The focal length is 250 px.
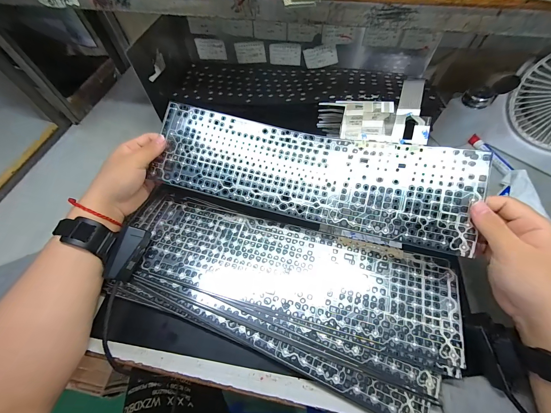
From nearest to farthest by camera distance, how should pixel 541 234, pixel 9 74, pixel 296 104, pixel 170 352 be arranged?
pixel 541 234 → pixel 170 352 → pixel 296 104 → pixel 9 74

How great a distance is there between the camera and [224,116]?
0.367 meters

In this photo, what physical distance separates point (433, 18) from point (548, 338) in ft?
1.102

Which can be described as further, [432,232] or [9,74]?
[9,74]

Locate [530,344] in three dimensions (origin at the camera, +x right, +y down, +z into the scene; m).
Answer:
(0.252, 0.136, 0.243)

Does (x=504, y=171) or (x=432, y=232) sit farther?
(x=504, y=171)

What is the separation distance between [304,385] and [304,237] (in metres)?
0.174

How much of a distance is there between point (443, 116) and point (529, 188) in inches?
7.03

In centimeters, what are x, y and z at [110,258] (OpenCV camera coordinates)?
(-21.0, 6.6, 31.4)

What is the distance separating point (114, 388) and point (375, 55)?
1220mm

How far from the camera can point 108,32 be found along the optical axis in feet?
1.975

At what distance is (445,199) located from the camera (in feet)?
0.926

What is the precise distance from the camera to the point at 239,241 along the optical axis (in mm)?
357

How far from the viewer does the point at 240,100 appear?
1.437 feet

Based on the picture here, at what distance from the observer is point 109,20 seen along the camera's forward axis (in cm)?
58.6

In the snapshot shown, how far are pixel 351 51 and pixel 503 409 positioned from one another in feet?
1.807

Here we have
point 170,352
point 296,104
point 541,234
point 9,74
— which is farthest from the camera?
point 9,74

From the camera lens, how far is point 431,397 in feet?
0.856

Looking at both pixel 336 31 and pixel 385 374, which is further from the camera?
pixel 336 31

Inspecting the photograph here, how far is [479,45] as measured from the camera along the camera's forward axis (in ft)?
1.697

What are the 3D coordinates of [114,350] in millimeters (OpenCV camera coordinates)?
(-198, 177, 304)

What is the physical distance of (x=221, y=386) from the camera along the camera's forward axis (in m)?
0.286

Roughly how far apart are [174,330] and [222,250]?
0.117 metres
